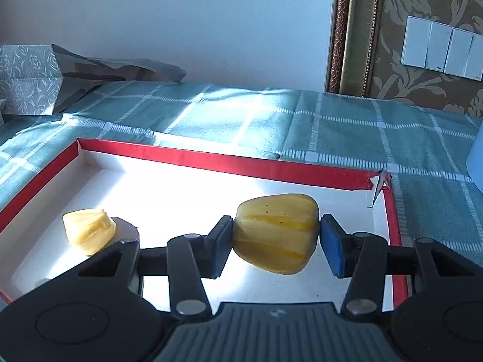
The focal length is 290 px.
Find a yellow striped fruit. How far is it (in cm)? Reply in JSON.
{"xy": [275, 231], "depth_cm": 12.3}
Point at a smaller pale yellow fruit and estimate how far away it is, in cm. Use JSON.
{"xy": [88, 230], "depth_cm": 17.4}
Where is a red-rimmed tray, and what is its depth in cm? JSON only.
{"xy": [217, 160], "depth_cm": 25.4}
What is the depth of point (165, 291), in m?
0.159
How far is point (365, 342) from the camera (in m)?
0.045
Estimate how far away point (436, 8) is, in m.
0.407
